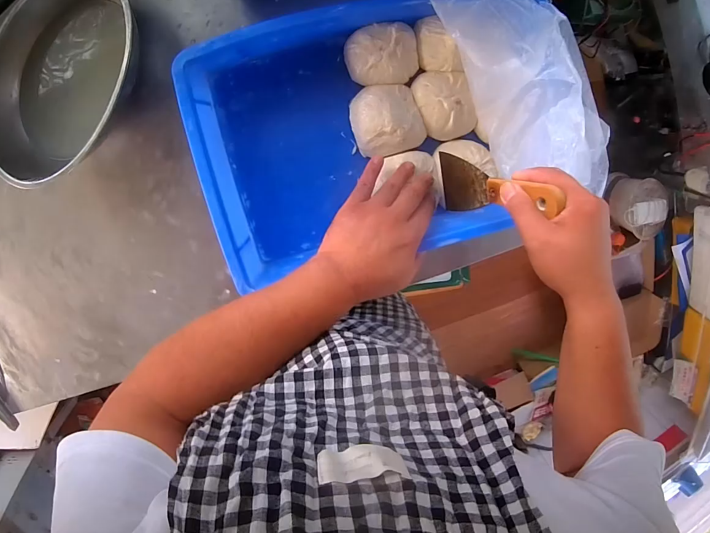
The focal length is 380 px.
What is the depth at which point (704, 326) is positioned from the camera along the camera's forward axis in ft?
3.101

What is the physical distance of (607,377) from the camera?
0.892 feet

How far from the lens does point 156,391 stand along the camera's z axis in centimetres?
25.1

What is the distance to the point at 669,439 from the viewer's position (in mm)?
1194

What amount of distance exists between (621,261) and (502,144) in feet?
4.382

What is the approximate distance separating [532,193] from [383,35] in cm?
24.6

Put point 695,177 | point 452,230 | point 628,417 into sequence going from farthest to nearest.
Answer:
point 695,177
point 452,230
point 628,417

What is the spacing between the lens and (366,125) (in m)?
0.413

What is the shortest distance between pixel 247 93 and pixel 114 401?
358 mm

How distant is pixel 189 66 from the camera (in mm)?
330

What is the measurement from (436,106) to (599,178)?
208 millimetres

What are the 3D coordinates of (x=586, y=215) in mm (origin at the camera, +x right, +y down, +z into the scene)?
(185, -42, 261)

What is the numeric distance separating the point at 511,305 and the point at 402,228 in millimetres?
1245

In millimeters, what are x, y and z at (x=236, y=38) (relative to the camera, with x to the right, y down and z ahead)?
(-128, -235, 328)

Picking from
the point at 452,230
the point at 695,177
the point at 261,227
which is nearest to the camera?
the point at 452,230

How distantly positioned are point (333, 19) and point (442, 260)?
456 millimetres

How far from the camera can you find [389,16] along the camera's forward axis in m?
0.373

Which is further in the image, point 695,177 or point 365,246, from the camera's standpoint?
point 695,177

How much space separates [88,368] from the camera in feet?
1.697

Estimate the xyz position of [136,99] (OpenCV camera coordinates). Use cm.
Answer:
(-29.2, -21.7, 40.2)

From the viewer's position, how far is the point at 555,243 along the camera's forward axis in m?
0.272

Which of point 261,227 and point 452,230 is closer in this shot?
point 452,230

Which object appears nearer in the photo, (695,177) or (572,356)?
(572,356)
